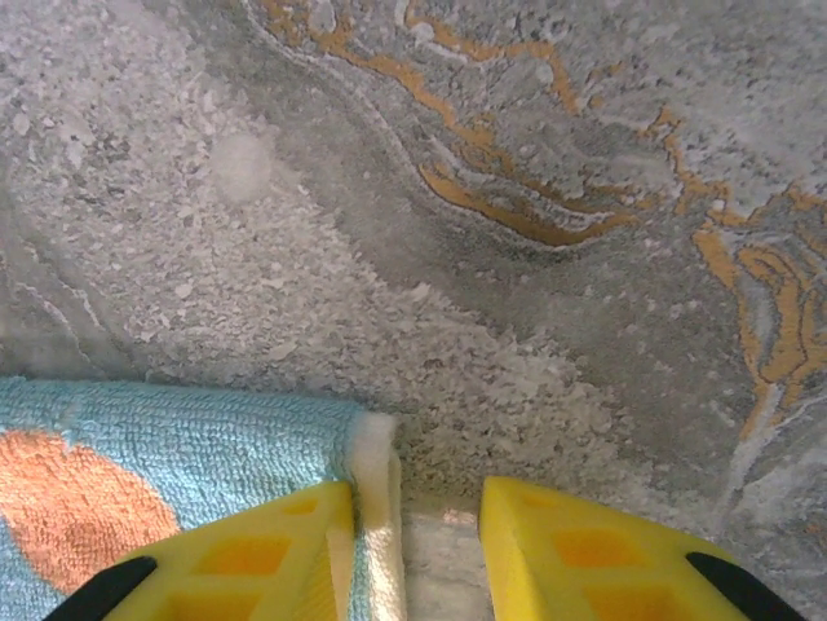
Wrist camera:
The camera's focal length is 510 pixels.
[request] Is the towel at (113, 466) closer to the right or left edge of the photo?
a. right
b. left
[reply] b. left
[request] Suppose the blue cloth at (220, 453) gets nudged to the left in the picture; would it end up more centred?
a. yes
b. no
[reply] b. no
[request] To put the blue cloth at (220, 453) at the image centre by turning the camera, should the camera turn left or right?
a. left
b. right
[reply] a. left
